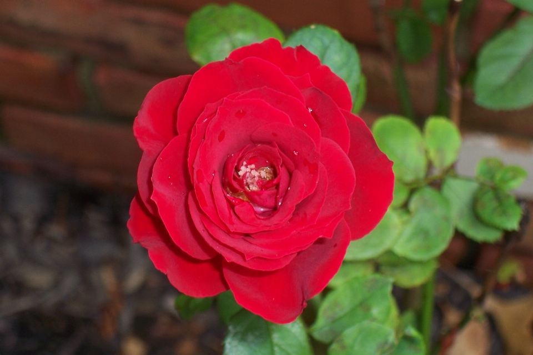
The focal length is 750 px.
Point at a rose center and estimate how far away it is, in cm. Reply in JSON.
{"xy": [255, 176], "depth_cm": 24.9}
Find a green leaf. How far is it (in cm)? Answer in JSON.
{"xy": [226, 31], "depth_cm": 32.7}
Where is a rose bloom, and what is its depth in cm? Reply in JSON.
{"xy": [256, 179], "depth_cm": 24.8}
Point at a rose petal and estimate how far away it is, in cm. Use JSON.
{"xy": [156, 128], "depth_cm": 24.0}
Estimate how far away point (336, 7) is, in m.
0.462
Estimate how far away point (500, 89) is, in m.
0.336
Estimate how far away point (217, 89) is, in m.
0.236
